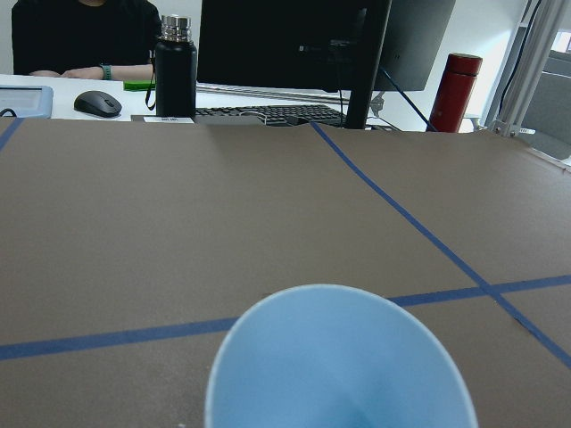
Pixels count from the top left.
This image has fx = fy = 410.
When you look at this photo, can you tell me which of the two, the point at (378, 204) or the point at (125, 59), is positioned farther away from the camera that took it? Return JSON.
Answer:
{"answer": "point at (125, 59)"}
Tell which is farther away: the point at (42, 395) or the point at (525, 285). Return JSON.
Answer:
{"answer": "point at (525, 285)"}
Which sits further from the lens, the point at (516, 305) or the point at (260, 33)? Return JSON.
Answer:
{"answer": "point at (260, 33)"}
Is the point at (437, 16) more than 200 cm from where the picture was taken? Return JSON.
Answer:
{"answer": false}
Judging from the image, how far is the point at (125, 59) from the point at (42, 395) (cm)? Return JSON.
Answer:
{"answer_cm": 133.2}
